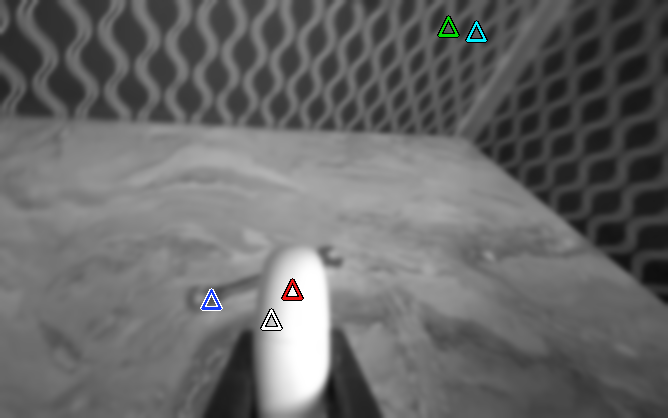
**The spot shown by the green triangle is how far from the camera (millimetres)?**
604 millimetres.

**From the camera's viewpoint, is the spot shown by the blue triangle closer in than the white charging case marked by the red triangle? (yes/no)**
No.

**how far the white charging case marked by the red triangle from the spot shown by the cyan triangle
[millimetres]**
750 millimetres.

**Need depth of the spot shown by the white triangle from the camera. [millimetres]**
78 millimetres.

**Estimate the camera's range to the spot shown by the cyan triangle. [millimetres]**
648 millimetres.

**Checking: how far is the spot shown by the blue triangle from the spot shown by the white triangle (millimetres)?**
229 millimetres.

